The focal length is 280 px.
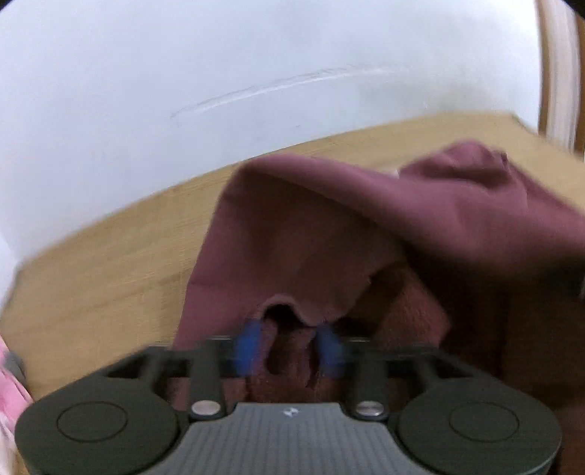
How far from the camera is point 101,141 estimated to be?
444 millimetres

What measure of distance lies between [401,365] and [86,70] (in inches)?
24.87

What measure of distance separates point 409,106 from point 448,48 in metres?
0.194

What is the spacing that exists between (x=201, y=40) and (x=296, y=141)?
284 mm

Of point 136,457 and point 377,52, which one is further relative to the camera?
point 377,52

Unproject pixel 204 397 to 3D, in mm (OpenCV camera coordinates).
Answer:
(-22, 40, 60)

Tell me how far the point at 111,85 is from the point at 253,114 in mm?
294

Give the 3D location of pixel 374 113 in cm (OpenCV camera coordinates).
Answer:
(17.8, -27.1, 54.9)

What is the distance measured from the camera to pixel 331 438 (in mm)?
48

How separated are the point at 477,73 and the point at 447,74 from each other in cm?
10.3

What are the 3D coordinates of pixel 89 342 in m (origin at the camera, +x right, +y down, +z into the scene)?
(-0.242, 0.121, 0.251)

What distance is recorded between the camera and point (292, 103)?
1.663 ft

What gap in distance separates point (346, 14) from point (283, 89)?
0.704 ft

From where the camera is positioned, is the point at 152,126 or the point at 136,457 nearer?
the point at 136,457

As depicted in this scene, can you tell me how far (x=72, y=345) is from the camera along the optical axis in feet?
0.823

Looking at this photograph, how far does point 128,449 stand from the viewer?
3.9 centimetres

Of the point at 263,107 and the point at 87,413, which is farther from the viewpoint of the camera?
the point at 263,107

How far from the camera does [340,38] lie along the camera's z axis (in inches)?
17.70

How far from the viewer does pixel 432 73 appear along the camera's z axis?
507 mm

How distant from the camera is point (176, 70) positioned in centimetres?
41.7

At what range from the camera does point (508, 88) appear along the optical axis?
52.2 centimetres
